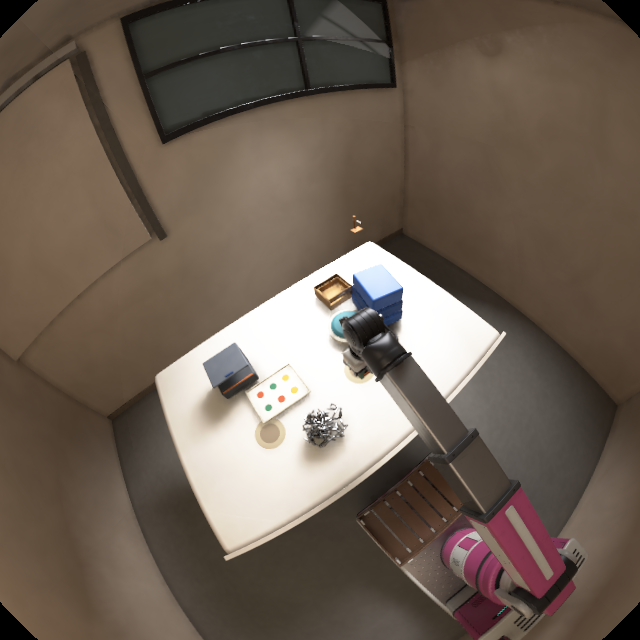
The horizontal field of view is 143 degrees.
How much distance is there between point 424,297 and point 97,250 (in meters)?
1.639

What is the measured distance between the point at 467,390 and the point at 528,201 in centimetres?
133.9

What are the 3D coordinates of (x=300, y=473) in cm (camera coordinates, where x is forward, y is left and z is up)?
(69.7, 6.0, -47.5)

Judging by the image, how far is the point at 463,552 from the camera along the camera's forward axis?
55.1 cm

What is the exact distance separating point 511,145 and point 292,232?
1.653 m

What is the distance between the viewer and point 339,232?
6.608 feet

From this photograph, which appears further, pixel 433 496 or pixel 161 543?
pixel 161 543

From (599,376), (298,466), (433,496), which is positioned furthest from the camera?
(599,376)

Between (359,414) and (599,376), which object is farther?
(599,376)

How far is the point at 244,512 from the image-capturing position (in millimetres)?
629

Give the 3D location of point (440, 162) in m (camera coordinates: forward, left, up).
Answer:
(1.603, -0.947, 1.237)

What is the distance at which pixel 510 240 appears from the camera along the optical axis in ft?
4.861

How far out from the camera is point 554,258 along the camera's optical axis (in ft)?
3.975

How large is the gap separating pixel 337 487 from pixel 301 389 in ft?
1.165

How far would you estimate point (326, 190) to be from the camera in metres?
1.677

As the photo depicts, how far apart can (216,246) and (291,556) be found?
1893 mm

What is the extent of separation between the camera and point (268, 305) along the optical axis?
3.753ft

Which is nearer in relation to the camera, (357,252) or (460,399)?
(357,252)

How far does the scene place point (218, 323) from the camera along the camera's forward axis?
184.6 centimetres

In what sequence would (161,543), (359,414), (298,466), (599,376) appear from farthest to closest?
(599,376) → (161,543) → (359,414) → (298,466)

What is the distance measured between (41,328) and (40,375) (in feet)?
1.547

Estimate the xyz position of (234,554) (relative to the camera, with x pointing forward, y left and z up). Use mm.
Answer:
(533, 267, -732)

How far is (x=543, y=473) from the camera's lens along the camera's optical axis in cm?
96.6
